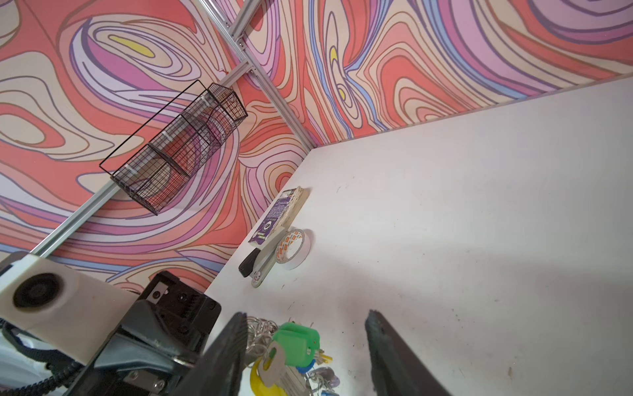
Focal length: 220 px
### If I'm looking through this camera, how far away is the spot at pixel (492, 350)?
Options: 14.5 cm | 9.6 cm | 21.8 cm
21.8 cm

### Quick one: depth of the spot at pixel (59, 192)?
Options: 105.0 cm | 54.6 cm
54.6 cm

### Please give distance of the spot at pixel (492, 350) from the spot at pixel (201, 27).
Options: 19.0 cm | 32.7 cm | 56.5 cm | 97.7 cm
97.7 cm

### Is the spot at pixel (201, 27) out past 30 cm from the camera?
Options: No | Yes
Yes

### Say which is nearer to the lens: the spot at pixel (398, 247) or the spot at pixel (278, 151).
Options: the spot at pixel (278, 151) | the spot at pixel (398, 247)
the spot at pixel (398, 247)

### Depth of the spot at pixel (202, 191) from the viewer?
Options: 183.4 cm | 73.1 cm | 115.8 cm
73.1 cm

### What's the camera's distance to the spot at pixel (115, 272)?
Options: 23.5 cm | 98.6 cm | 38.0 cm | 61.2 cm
61.2 cm

